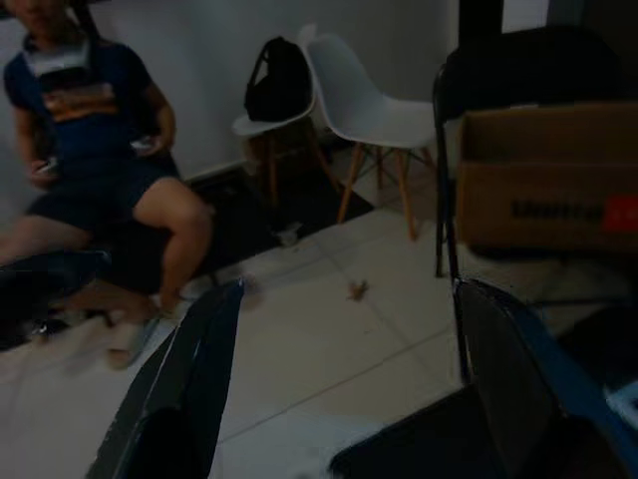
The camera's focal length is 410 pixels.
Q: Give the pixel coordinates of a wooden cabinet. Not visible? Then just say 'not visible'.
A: not visible
Q: Depth of the scrap at column 358, row 289 from the viewer (feet)? No need to be exact. Number only. Not visible? Then just say 'not visible'.
A: 4
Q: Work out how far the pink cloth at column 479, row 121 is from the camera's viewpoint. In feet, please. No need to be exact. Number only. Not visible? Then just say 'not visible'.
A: not visible
